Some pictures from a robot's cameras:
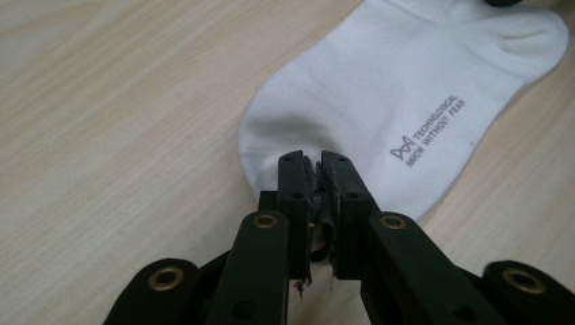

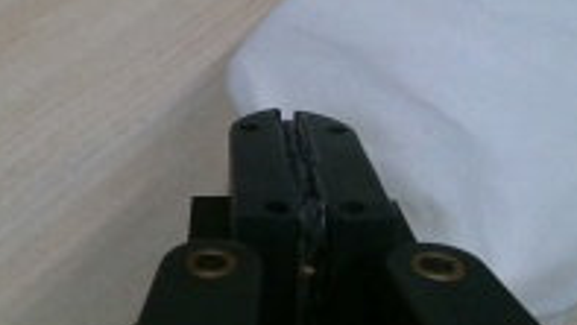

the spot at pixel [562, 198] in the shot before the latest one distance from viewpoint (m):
0.122
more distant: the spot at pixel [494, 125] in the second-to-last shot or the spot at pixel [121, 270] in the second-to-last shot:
spot at pixel [494, 125] in the second-to-last shot
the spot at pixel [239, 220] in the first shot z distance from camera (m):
0.112
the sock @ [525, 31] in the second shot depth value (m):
0.137
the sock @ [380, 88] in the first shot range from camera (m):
0.119
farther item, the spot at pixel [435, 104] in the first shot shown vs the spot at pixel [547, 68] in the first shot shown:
spot at pixel [547, 68] in the first shot shown
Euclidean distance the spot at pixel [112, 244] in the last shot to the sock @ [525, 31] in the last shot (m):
0.100
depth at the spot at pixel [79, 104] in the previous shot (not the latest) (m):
0.126
